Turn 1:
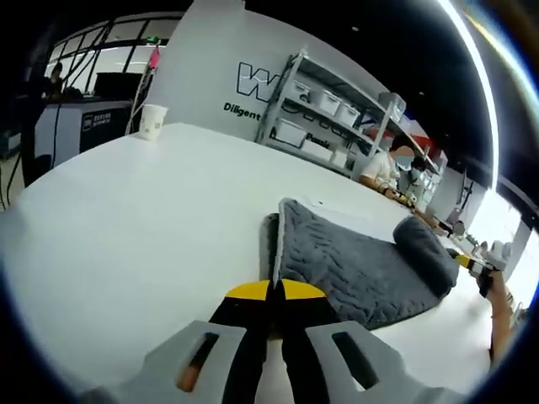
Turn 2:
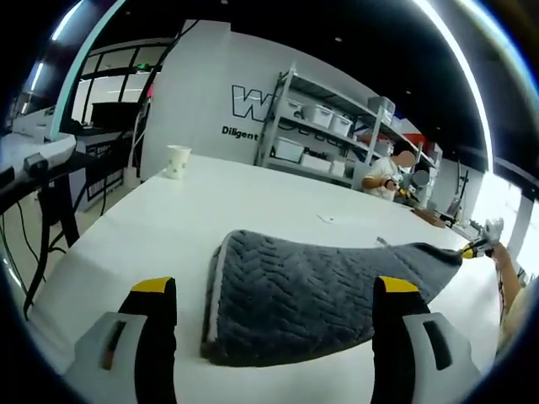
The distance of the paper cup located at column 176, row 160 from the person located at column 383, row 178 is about 1.6 m.
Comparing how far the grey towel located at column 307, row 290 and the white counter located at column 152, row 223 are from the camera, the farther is the white counter.
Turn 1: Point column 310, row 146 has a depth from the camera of 2.2 m.
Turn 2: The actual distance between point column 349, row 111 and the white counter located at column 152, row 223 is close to 3.1 m.
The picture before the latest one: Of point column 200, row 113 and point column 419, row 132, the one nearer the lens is point column 200, row 113.
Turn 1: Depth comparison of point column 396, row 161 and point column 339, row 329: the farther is point column 396, row 161.
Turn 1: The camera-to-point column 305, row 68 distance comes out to 1.8 m.
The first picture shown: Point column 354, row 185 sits 0.9 m from the camera.
